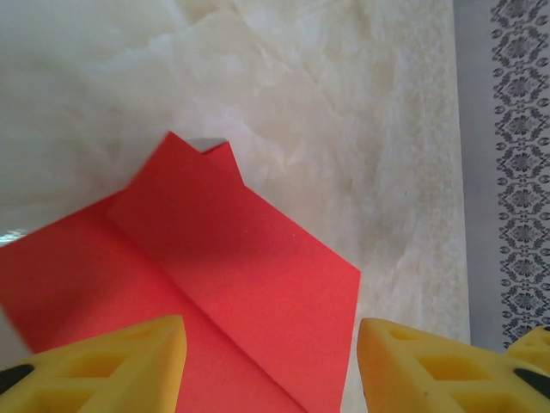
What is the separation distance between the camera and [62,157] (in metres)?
0.095

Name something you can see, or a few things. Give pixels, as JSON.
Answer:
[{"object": "red paper", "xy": [224, 259]}]

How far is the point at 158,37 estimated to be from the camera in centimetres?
11.9

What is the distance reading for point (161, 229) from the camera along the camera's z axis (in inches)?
4.41

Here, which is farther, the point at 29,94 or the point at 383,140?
the point at 383,140

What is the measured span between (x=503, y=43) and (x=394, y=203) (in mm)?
436

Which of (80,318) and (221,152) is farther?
(221,152)

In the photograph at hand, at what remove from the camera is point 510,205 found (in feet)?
1.859

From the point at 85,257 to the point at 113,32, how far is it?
0.233 feet

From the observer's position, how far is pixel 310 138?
193mm

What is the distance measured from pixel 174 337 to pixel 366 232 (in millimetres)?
192

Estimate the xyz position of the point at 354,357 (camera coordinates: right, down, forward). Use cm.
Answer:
(5.9, 10.3, 23.5)

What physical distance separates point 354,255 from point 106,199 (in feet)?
0.569

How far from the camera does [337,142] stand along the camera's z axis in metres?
0.217

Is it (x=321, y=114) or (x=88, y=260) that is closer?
(x=88, y=260)

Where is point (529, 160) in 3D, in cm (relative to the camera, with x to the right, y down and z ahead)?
(42.2, -7.9, 54.2)

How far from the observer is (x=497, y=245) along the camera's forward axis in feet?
1.925

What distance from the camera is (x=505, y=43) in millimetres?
529
